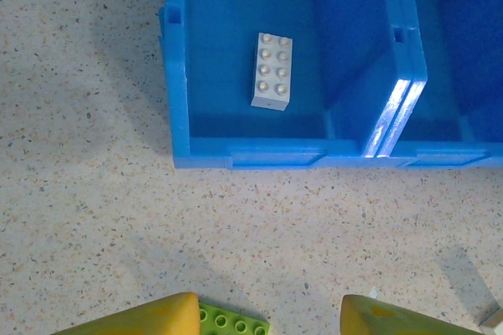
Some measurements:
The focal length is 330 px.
Does the lime green lego at 232,334 appear on the right-hand side relative to the gripper? Reply YES or NO. Answer: NO.
What's the move from fingertips to the white lego at 271,94, per gripper axis? Give it in mm. Number only. Use signs: + is right and up and forward. Answer: (+0, +20, +223)
Would the gripper still be short of the lime green lego at 232,334 after advancing 50 millimetres in the direction it points? Reply YES or NO. Answer: YES.
